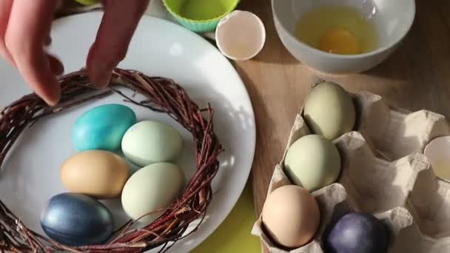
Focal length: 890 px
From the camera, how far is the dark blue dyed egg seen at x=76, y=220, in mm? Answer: 691
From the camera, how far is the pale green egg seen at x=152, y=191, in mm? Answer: 699
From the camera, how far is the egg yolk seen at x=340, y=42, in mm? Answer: 790
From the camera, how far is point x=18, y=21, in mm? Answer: 509
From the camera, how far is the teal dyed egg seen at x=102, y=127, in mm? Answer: 736
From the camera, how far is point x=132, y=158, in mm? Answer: 732
